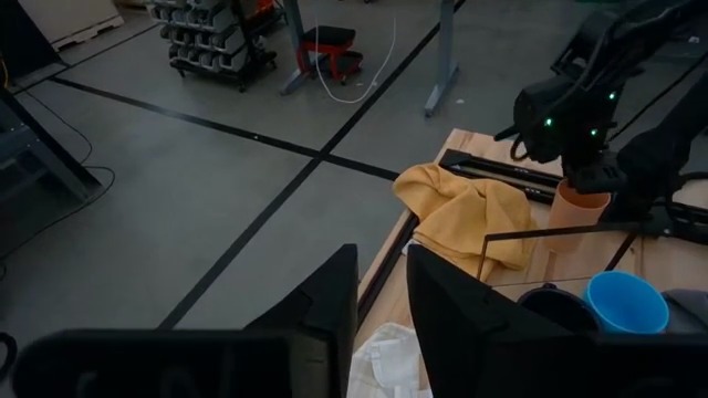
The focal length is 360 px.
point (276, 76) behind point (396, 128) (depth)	0.77 m
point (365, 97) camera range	2.84 m
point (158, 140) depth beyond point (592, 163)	2.22 m
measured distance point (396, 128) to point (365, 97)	0.51 m
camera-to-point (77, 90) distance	3.52 m
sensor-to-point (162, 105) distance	3.11 m
